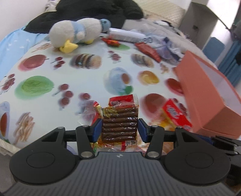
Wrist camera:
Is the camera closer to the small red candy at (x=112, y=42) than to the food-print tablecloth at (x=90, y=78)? No
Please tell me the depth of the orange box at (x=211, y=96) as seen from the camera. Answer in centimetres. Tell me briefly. The orange box at (x=211, y=96) is at a depth of 21.8cm.
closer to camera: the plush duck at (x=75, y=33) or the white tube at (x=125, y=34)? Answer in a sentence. Between the plush duck at (x=75, y=33) and the white tube at (x=125, y=34), the lens is nearest to the plush duck.
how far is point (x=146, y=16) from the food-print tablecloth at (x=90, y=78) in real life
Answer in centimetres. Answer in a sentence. Between the food-print tablecloth at (x=90, y=78) and point (x=146, y=16), the distance is 179.6cm.
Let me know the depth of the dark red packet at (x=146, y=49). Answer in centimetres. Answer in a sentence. The dark red packet at (x=146, y=49) has a depth from the camera of 46.9cm.
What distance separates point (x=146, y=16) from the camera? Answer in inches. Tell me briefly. The estimated depth of point (x=146, y=16) from the camera is 58.6in.
